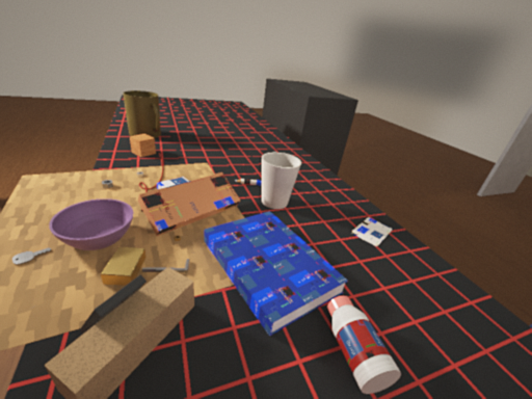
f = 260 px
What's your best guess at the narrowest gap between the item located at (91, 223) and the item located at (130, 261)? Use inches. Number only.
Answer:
0.7
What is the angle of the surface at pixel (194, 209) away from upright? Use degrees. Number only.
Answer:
60
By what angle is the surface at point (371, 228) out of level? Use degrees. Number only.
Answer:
0
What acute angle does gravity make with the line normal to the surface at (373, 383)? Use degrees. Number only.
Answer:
90
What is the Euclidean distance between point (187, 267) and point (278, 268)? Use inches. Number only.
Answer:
5.2
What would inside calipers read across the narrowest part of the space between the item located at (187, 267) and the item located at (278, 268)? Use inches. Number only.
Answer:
1.5
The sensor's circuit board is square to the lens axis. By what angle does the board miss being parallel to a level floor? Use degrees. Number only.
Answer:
60
